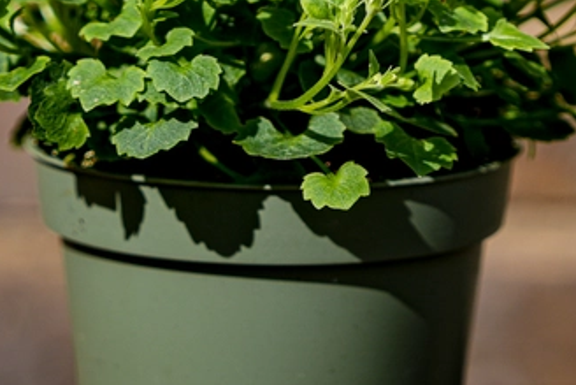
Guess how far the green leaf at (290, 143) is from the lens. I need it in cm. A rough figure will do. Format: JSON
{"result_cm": 53}
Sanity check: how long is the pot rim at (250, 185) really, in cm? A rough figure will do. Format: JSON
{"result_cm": 13}
